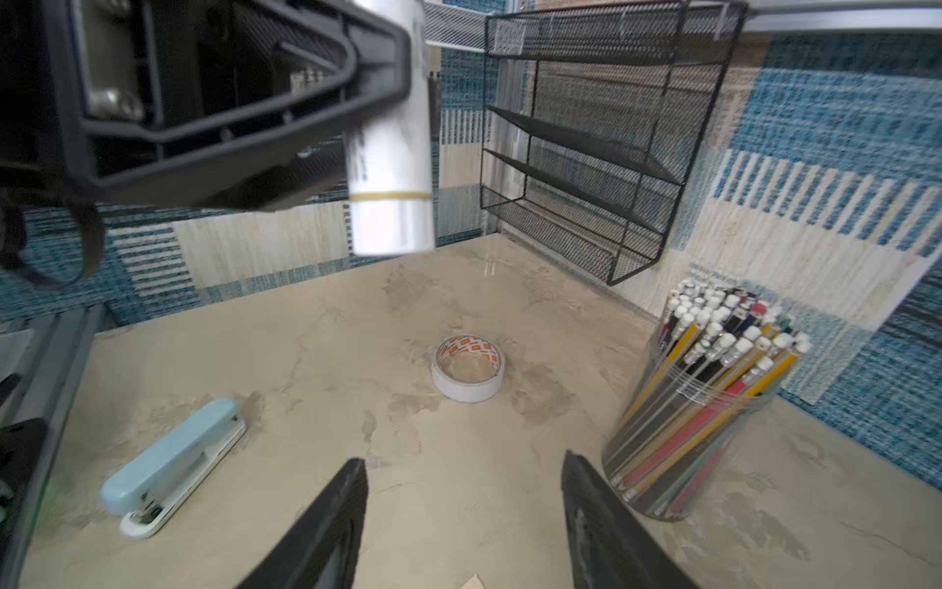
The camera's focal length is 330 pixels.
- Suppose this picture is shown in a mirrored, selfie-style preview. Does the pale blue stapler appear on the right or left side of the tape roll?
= right
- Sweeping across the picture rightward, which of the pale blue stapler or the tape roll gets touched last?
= the tape roll
